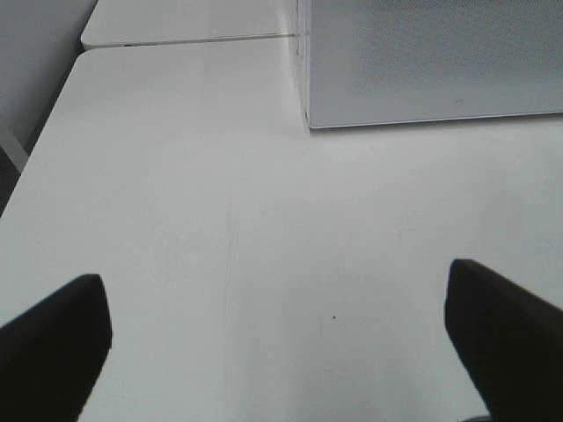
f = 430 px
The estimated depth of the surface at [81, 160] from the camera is 21.1 inches.
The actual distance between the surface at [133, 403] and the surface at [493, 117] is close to 19.8 inches.
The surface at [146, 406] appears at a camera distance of 13.4 inches.
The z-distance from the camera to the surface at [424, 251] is 16.6 inches.
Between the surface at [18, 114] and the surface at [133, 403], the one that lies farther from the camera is the surface at [18, 114].
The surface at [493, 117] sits 21.5 inches from the camera.
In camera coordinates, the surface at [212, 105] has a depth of 23.4 inches.
